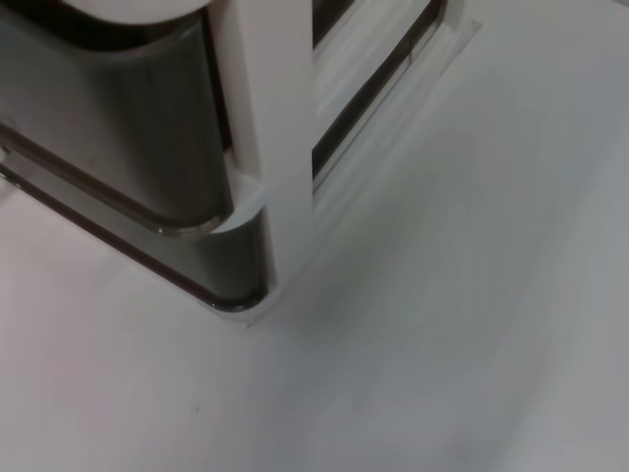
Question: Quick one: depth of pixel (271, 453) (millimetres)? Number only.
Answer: 261

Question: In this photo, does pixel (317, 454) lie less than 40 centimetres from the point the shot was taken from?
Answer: yes

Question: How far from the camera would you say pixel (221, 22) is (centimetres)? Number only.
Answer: 13.0

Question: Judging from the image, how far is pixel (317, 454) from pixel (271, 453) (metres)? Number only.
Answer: 0.020

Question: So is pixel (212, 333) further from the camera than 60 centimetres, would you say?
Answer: no

